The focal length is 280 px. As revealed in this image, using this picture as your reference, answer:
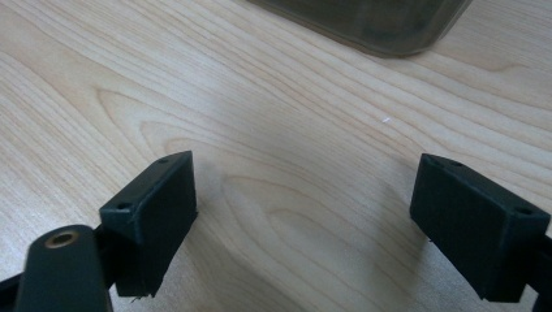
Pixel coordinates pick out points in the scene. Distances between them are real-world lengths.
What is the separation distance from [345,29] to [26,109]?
0.496ft

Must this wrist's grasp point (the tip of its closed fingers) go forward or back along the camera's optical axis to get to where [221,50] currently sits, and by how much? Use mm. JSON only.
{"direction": "forward", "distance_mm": 29}

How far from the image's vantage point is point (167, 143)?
11.5cm

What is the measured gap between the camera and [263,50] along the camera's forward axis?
14.1 cm

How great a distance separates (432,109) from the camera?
0.12m

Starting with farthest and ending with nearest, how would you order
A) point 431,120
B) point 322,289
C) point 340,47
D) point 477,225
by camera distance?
point 340,47, point 431,120, point 322,289, point 477,225

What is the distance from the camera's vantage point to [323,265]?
93mm

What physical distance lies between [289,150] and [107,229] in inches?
2.76

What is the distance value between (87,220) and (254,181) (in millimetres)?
61

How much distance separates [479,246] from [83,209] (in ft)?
0.40

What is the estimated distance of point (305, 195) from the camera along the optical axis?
105 millimetres

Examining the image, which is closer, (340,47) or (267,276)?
(267,276)

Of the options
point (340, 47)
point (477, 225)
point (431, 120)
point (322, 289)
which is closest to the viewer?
point (477, 225)

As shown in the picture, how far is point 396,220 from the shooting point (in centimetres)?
10.0

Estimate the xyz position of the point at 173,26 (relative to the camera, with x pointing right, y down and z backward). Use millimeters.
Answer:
(-54, -69, -150)

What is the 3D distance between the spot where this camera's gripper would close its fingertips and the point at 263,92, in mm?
41

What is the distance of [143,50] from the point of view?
0.14m

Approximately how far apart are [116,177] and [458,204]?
11.4 cm

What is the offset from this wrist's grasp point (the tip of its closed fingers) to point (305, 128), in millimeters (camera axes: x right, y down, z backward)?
(4, -18, -6)

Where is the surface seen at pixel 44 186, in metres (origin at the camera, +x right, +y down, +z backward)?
(-0.088, 0.012, -0.107)

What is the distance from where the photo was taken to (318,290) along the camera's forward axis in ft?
0.29

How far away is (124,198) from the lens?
63 mm

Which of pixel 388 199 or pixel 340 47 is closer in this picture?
pixel 388 199

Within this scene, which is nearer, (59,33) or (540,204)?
(540,204)

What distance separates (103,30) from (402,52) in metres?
0.15

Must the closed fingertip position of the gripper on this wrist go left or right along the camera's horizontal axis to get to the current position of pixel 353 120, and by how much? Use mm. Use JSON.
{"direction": "right", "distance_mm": 24}

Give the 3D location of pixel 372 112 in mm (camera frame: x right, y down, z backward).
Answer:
(42, -19, -122)
